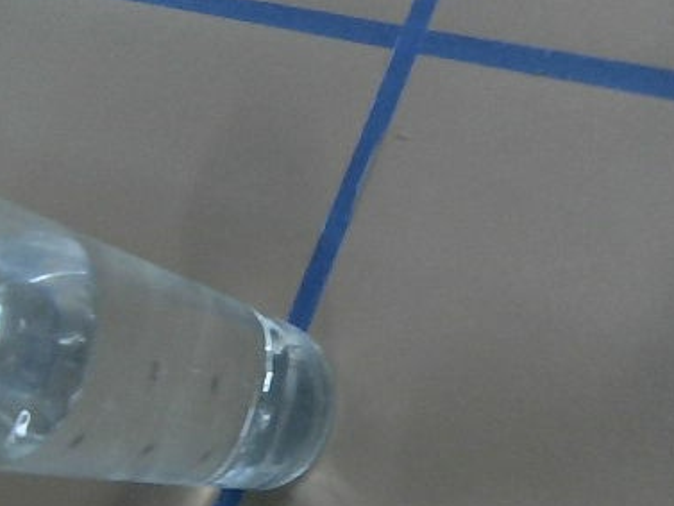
Query: Which is further off, pixel (329, 245) or pixel (235, 374)?
[1] pixel (235, 374)
[2] pixel (329, 245)
Result: [2] pixel (329, 245)
Query: How far does pixel (388, 324) lie from the point of view of this shot?
[1] 28.5 centimeters
[2] 16.5 centimeters
Result: [1] 28.5 centimeters
Query: the depth at pixel (290, 185)?
[1] 87.8 centimeters
[2] 62.6 centimeters
[3] 44.6 centimeters
[4] 31.8 centimeters
Result: [4] 31.8 centimeters
Query: Is pixel (539, 312) farther from the camera than pixel (463, 22), or is it the other way around?
[1] pixel (463, 22)
[2] pixel (539, 312)
Result: [1] pixel (463, 22)
Query: At what distance from the camera does pixel (542, 272) appear?
[1] 26.6 centimeters
[2] 56.2 centimeters
[3] 118.7 centimeters
[4] 250.9 centimeters
Result: [1] 26.6 centimeters
